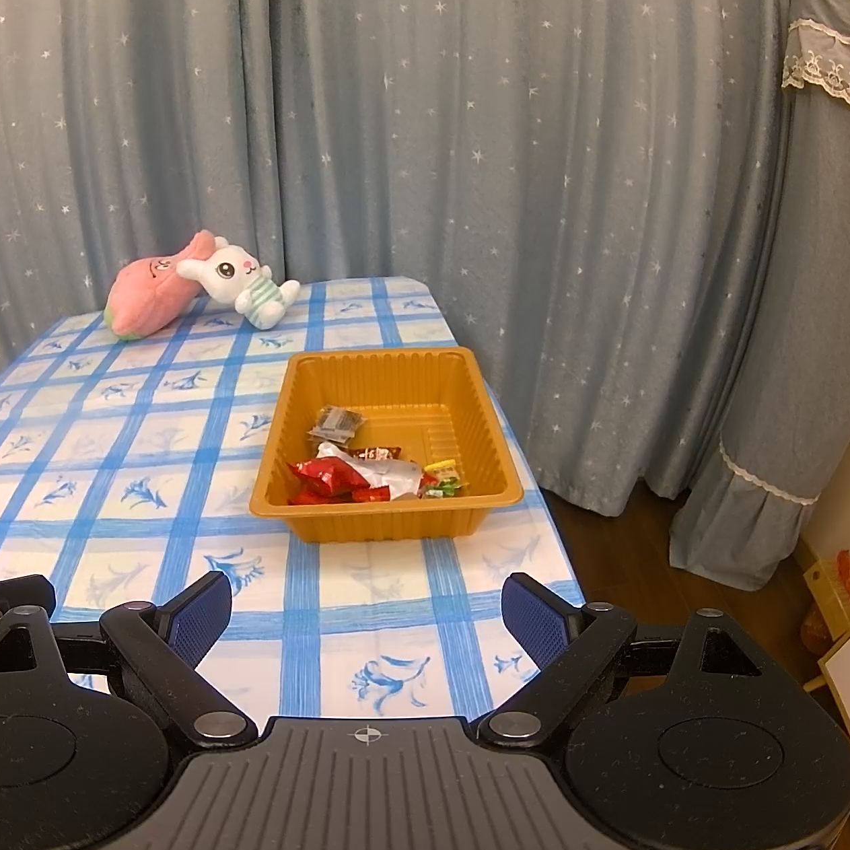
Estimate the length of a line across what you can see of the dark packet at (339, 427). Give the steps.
Physical size ≈ 4.4 cm
Opposite edges: (315, 420), (356, 433)
Apparent size = sqrt((356 - 315)^2 + (433 - 420)^2) = 43 px
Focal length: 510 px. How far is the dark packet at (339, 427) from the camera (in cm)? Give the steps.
Distance = focal length * physical size / apparent size = 510 * 4.4 / 43 = 52.2 cm
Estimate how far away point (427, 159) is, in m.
0.868
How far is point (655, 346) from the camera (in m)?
1.071
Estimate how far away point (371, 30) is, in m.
0.700
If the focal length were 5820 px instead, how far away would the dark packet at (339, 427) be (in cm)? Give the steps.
Distance = focal length * physical size / apparent size = 5820 * 4.4 / 43 = 595.5 cm
